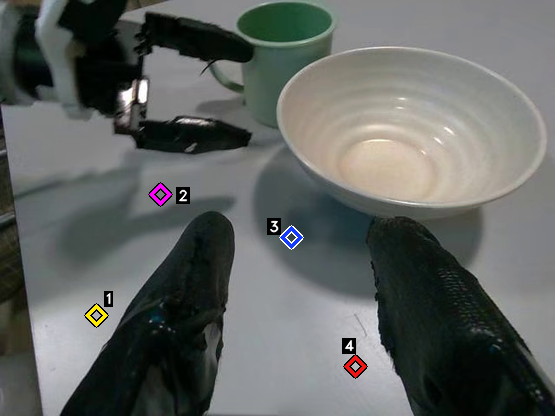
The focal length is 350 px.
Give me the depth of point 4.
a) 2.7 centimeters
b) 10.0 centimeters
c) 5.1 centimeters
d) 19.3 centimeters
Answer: d)
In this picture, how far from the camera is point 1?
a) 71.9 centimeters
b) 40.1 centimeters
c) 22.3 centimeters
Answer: c)
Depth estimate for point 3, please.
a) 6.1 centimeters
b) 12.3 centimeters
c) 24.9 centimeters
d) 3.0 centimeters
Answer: c)
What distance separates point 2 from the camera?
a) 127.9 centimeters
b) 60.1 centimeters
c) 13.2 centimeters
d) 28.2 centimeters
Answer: d)
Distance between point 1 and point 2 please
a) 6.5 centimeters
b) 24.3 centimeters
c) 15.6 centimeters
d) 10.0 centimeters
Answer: d)
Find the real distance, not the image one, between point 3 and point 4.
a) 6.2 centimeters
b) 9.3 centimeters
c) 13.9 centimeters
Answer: b)
